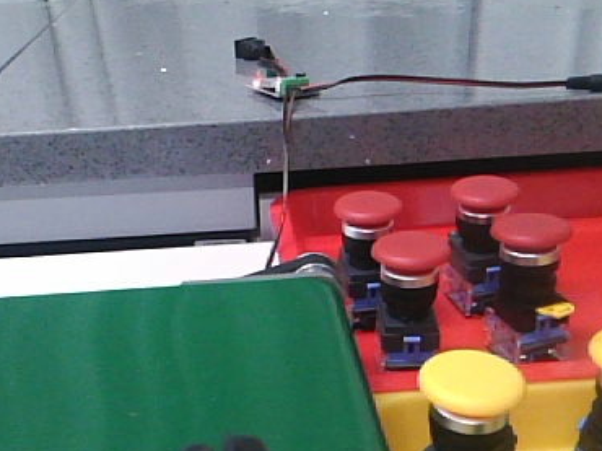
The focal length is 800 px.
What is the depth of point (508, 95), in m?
0.543
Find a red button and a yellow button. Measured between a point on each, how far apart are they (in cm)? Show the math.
Red button: at (360, 207), depth ~ 44.5 cm
Yellow button: at (472, 385), depth ~ 29.2 cm
Gap across the image ~ 8.0 cm
Depth gap = 44.5 - 29.2 = 15.3 cm
Total distance = sqrt(gap across the image**2 + depth gap**2) = sqrt(8.0**2 + 15.3**2) = 17.3 cm
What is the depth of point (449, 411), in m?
0.289
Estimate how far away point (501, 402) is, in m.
0.285
